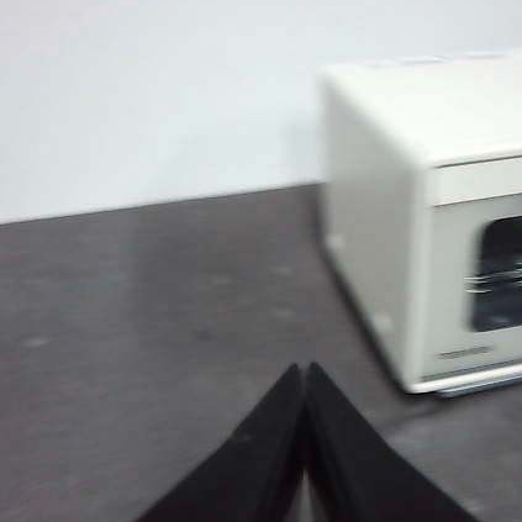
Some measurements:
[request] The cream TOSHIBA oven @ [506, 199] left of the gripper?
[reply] No.
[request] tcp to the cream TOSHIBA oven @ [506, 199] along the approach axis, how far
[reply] The cream TOSHIBA oven @ [506, 199] is 21.2 cm ahead.
